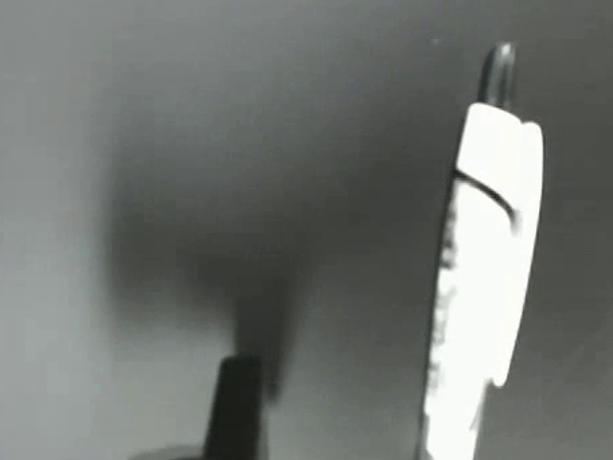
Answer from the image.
Question: What is the true 3D distance from pixel (131, 320) to pixel (282, 4)?
A: 1.6 in
B: 0.7 in
C: 1.1 in
D: 2.3 in
Answer: D: 2.3 in

Question: Does pixel (131, 320) lie beyond 13 in of the camera?
A: No
B: Yes
Answer: A: No

Question: Distance of pixel (282, 4) from the lens?
A: 3.5 in
B: 6.2 in
C: 11.0 in
D: 2.0 in
Answer: B: 6.2 in

Question: How far does pixel (3, 182) lie from the point of view of this shot?
A: 3.2 in
B: 6.5 in
Answer: B: 6.5 in

Question: Estimate the true distance between pixel (245, 308) and pixel (401, 233).
A: 1.2 in
B: 2.4 in
C: 0.6 in
Answer: A: 1.2 in

Question: Along the viewing direction, how far away is pixel (409, 101)?
A: 6.4 in
B: 16.6 in
C: 26.9 in
D: 10.3 in
Answer: A: 6.4 in

Question: how far is it pixel (477, 132) to pixel (3, 182)
A: 5.7 in
B: 3.1 in
Answer: B: 3.1 in

Question: So is pixel (477, 132) further from the camera than 10 in, would you say?
A: Yes
B: No
Answer: B: No

